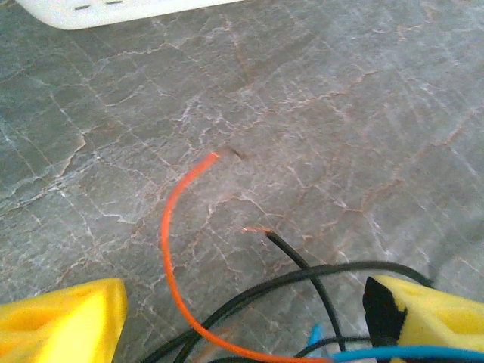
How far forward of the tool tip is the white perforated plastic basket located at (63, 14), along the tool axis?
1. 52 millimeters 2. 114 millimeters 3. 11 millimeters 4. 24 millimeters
1
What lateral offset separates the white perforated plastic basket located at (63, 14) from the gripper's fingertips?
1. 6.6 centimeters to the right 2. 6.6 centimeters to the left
2
